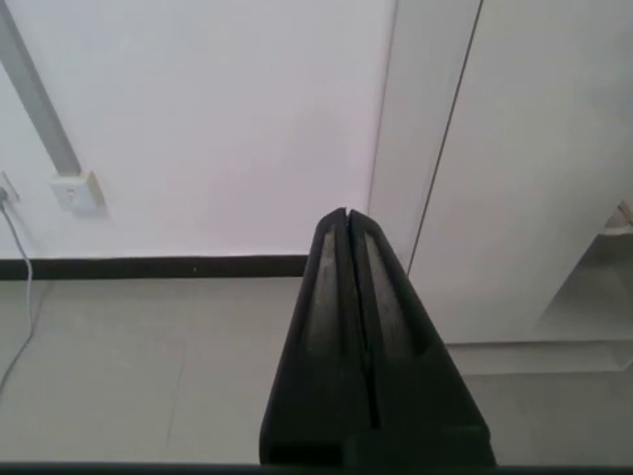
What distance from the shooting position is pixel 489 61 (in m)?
0.425

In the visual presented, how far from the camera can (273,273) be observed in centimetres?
106.9

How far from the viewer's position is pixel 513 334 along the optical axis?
2.701 feet

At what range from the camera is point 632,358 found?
0.912 meters

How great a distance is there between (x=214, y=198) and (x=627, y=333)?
88.5 cm

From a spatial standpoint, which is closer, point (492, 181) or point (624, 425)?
point (492, 181)

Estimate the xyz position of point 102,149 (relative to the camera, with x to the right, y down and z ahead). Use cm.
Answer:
(-40.7, -16.6, 79.8)

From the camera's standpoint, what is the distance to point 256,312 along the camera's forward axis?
1.009m

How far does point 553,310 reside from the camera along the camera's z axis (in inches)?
34.63

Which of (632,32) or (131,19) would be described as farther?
(131,19)

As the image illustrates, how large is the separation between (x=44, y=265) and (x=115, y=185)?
1.057 feet

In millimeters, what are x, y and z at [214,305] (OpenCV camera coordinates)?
(-246, 162, 1012)

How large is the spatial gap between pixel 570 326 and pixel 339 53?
27.45 inches

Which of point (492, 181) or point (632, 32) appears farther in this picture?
point (492, 181)

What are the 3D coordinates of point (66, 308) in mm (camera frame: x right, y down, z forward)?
(-588, 165, 981)

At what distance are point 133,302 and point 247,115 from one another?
0.538m

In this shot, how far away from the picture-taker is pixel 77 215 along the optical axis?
90.1cm

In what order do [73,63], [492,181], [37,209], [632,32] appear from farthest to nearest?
1. [37,209]
2. [73,63]
3. [492,181]
4. [632,32]

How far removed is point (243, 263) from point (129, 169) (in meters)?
0.338

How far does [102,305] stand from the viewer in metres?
0.992

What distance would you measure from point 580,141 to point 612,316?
0.546 metres

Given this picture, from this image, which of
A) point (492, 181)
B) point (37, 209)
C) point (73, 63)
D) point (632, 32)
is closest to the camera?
point (632, 32)

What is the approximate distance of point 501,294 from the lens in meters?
0.723
